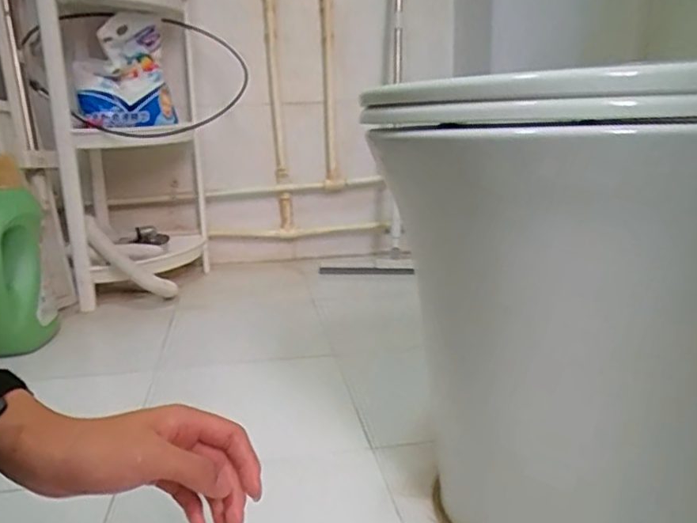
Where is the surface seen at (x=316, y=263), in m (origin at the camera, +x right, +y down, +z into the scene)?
(-0.091, 0.004, 1.640)

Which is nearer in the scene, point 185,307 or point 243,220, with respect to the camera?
point 185,307

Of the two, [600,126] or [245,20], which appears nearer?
[600,126]

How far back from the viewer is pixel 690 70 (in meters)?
0.353

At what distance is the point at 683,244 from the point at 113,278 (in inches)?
46.70

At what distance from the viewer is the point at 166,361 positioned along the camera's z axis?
1.115 m

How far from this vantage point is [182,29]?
1.487 meters

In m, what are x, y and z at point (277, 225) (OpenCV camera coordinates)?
(-0.205, -0.105, 1.638)

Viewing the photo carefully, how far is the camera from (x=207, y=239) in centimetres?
157.7

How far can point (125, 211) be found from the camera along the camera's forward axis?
1565 mm

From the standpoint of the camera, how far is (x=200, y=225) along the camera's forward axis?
5.185ft

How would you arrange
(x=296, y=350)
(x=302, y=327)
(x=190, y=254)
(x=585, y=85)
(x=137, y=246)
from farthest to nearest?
(x=190, y=254)
(x=137, y=246)
(x=302, y=327)
(x=296, y=350)
(x=585, y=85)

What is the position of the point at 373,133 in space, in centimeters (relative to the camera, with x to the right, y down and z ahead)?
(2.1, -10.8, 47.9)

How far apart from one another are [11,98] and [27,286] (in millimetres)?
483

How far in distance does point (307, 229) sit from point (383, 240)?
0.234 meters

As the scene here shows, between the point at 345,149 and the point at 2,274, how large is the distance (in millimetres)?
914

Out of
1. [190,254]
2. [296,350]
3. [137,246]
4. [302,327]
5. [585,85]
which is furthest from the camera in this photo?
[190,254]

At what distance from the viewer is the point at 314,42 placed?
159.0 cm

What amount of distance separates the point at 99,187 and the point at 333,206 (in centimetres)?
64.9

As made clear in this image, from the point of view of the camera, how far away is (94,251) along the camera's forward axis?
1277mm

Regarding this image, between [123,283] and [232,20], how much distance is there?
0.766 metres

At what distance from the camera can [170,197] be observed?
1.574m

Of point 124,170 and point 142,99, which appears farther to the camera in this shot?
point 124,170
